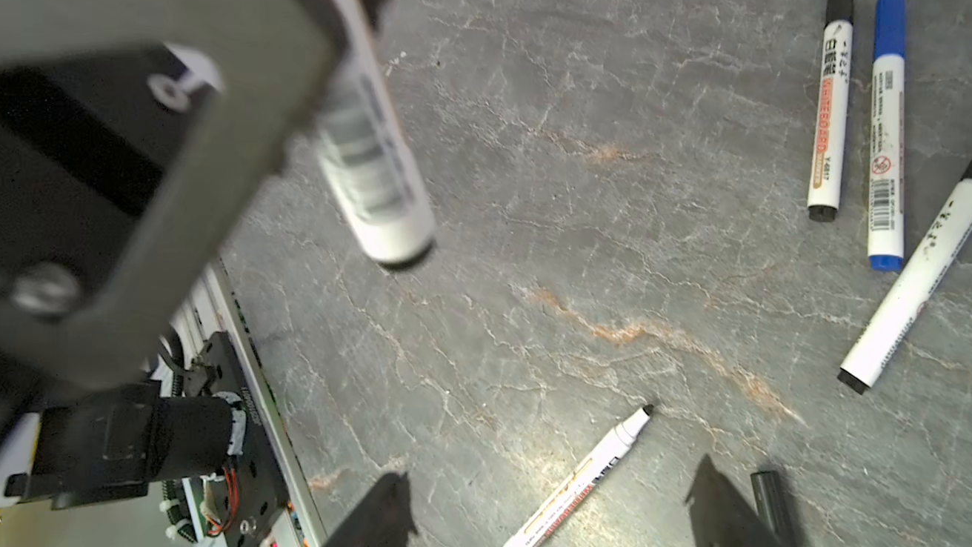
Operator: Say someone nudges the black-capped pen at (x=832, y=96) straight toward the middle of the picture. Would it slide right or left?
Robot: left
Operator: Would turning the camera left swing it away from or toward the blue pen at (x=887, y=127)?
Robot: away from
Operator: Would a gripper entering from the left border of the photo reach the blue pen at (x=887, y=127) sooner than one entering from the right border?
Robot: no
